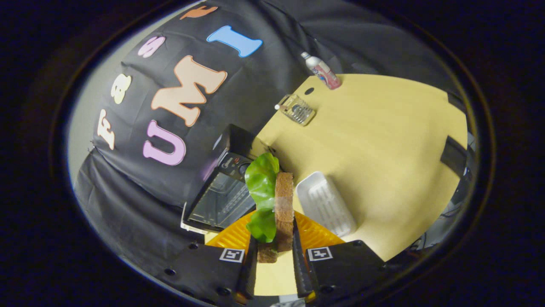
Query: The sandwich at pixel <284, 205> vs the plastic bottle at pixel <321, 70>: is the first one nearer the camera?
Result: Yep
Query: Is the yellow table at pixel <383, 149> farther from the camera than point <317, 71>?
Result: Nope
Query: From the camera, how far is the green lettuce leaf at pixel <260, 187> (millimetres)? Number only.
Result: 129
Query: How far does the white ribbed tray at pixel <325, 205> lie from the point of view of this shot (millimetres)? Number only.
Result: 241
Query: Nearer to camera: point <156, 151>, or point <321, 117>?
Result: point <321, 117>
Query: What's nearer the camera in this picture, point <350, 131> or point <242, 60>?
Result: point <350, 131>
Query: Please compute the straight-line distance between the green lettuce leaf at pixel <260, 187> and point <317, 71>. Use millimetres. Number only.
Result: 446
